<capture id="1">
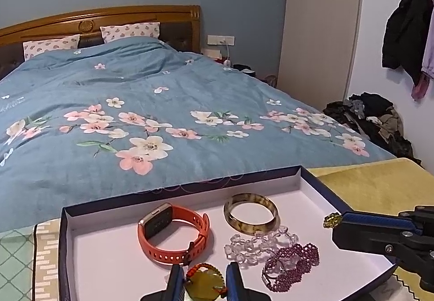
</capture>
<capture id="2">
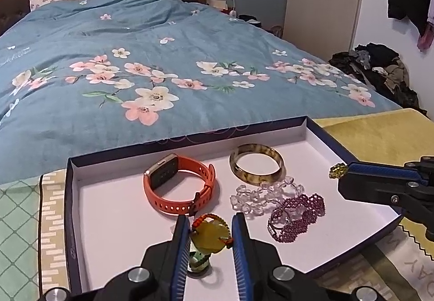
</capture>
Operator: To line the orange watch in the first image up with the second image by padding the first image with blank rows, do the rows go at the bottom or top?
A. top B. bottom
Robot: B. bottom
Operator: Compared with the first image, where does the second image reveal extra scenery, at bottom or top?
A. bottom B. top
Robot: A. bottom
